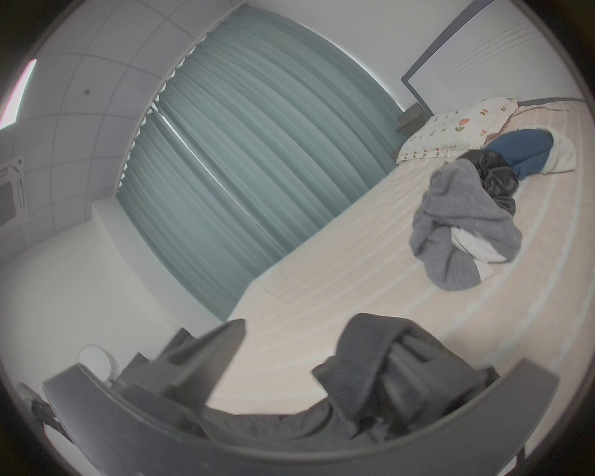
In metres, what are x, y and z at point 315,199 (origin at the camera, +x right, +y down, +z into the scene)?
(0.161, -0.338, 1.378)

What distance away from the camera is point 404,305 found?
0.242 m

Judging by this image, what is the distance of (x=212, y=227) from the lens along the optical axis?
1611 millimetres

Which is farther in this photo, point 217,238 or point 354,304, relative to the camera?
point 217,238

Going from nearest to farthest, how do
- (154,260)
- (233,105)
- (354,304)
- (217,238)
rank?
(354,304)
(233,105)
(217,238)
(154,260)

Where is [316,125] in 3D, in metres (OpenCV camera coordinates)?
(0.160, -0.933, 1.159)

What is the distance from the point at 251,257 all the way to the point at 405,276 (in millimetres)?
1564

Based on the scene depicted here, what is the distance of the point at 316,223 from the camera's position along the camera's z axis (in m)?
1.452

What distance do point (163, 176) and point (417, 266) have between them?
7.644ft

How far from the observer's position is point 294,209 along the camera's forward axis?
4.698ft

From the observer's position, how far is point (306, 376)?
0.256m

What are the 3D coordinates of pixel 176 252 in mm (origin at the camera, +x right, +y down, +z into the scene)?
(-1603, 182, 1820)

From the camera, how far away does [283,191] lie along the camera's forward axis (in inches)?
54.71

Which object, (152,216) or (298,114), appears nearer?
(298,114)

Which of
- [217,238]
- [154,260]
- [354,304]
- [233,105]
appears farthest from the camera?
[154,260]

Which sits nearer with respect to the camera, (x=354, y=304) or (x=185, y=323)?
(x=354, y=304)

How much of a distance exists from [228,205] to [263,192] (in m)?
0.390

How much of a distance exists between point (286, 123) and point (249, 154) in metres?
0.416

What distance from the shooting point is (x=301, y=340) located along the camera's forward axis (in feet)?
1.190

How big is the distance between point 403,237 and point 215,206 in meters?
1.629

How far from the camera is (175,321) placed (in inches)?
66.54

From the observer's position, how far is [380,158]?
3.868 ft

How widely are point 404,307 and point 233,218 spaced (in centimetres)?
158.3
